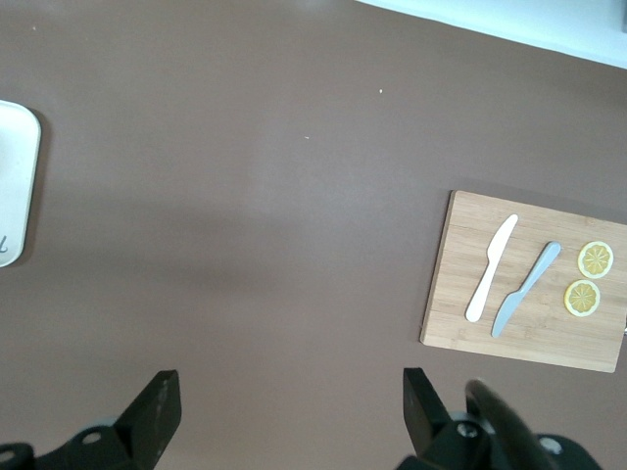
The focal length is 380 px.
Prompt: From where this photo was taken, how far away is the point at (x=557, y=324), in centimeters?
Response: ~59.3 cm

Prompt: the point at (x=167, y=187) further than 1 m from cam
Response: no

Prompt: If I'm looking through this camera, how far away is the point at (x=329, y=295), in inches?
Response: ~22.2 in

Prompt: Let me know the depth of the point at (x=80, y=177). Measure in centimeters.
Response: ~51.7 cm

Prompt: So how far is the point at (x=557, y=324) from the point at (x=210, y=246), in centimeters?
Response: ~55.0 cm

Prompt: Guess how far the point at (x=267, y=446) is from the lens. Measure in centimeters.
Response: ~57.4 cm

